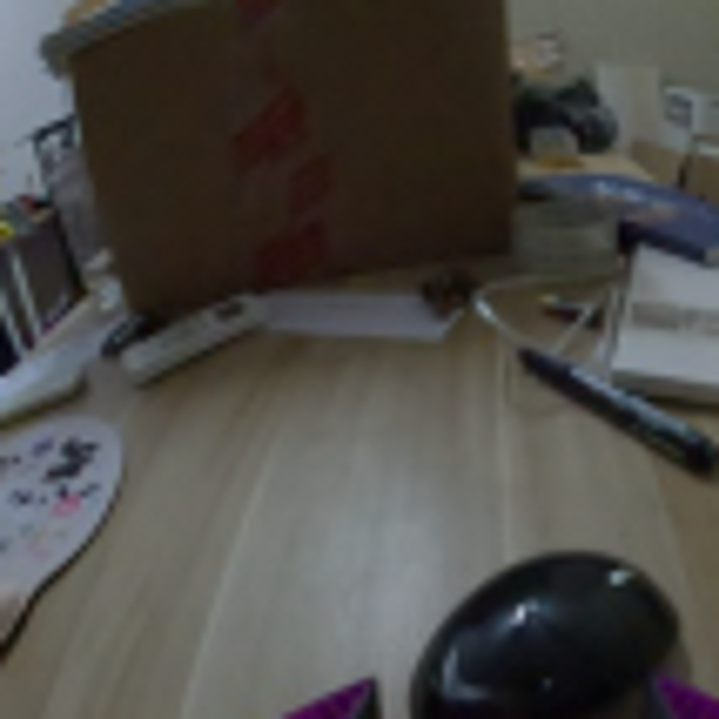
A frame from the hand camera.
For this image, is the spot at (346, 500) less than 200 millimeters away from the camera? Answer yes or no.
No.
Quick sanity check: the spot at (137, 245) more than 1000 millimeters out from the camera? Answer yes or no.
No.
Is the camera more than 300 millimeters away from the spot at (83, 231)? Answer yes or no.
Yes.
Which is farther out, the spot at (574, 708) or the spot at (258, 352)?
The spot at (258, 352).
If you measured from the camera, how much farther would the spot at (426, 312) be than the spot at (16, 655)?
About 230 millimeters.
